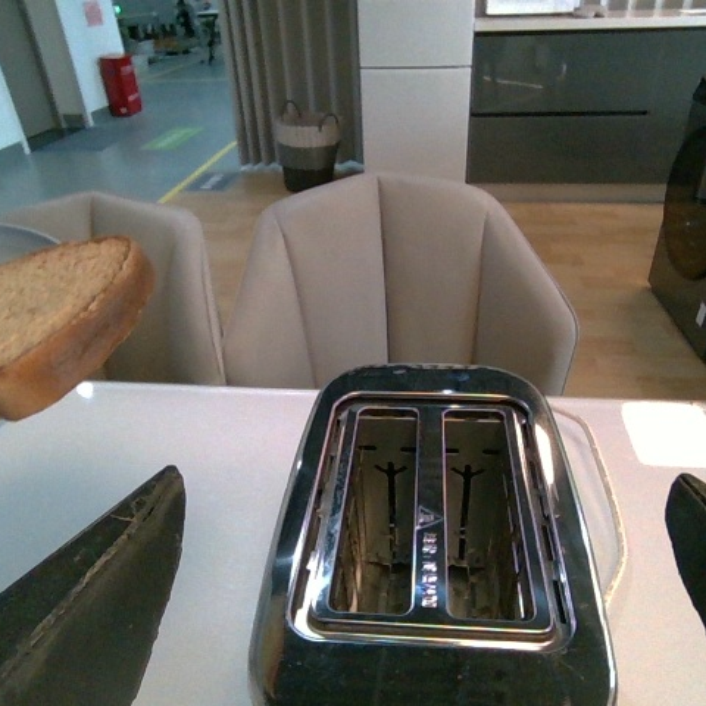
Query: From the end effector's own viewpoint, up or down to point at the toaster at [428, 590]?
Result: Down
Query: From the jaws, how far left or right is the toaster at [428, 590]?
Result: 0.015m right
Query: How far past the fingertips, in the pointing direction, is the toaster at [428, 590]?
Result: 0.095m
